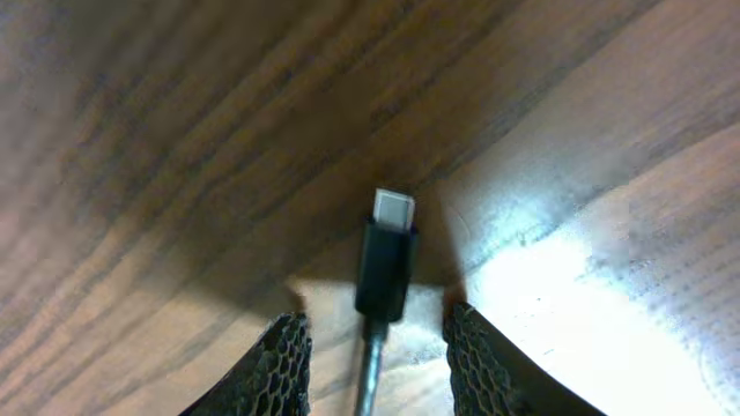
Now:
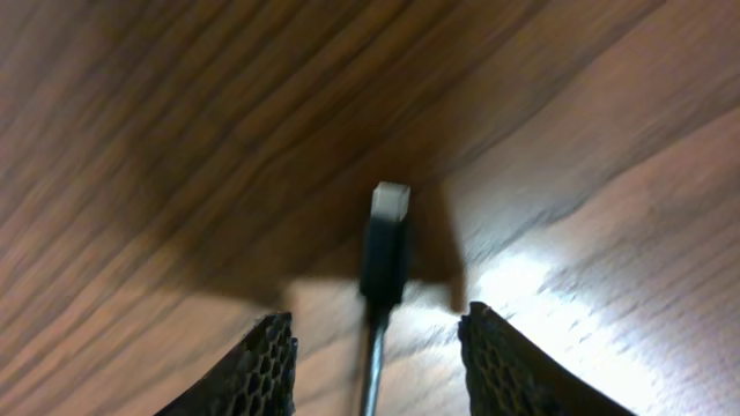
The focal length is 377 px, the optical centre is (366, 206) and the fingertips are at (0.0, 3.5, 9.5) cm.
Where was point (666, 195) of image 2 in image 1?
[649, 219]
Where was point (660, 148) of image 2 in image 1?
[645, 168]
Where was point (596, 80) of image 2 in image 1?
[575, 92]
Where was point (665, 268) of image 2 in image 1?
[648, 290]
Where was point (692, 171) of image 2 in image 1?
[678, 193]
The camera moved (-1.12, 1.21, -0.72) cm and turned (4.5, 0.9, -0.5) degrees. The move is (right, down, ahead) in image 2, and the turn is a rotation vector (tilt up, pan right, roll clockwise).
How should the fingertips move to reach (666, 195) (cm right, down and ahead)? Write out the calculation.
Match in image 1: (649, 219)
Lens distortion: small
Without the rotation = (649, 219) rotated by (-4.5, -0.9, 0.5) degrees = (641, 251)
Shift in y = 251 − 195 = 56 px
Pixels from centre = 251 − 206 = 45 px
Depth = (focal length × move down − pixels from centre × move ahead) ÷ shift = (377 × 1.21 − 45 × (-0.72)) ÷ 56 = (456.17 − (-32.4)) ÷ 56 = 488.57 ÷ 56 = 8.7 cm
Right of the camera = (x − centre x) × depth ÷ focal length = (666 − 366) × 8.7 ÷ 377 = 6.9 cm
Down from the camera = (y − centre y) × depth ÷ focal length = (195 − 206) × 8.7 ÷ 377 = -0.3 cm
From the fingertips = (right, down, depth) − fingertips = (6.9, -0.3, 8.7) − (0.0, 3.5, 9.5) = (6.9, -3.8, -0.8) cm
Would closing now pinch that exact spot? no
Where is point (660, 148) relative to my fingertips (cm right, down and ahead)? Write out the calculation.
Match in image 1: (645, 168)
Lens distortion: small
Without the rotation = (645, 168) rotated by (-4.5, -0.9, 0.5) degrees = (635, 200)
Shift in y = 200 − 148 = 52 px
Pixels from centre = 200 − 206 = -6 px
Depth = (focal length × move down − pixels from centre × move ahead) ÷ shift = (377 × 1.21 − (-6) × (-0.72)) ÷ 52 = (456.17 − 4.32) ÷ 52 = 451.85 ÷ 52 = 8.7 cm
Right of the camera = (x − centre x) × depth ÷ focal length = (660 − 366) × 8.7 ÷ 377 = 6.8 cm
Down from the camera = (y − centre y) × depth ÷ focal length = (148 − 206) × 8.7 ÷ 377 = -1.3 cm
From the fingertips = (right, down, depth) − fingertips = (6.8, -1.3, 8.7) − (0.0, 3.5, 9.5) = (6.8, -4.8, -0.8) cm
Would closing now pinch that exact spot? no
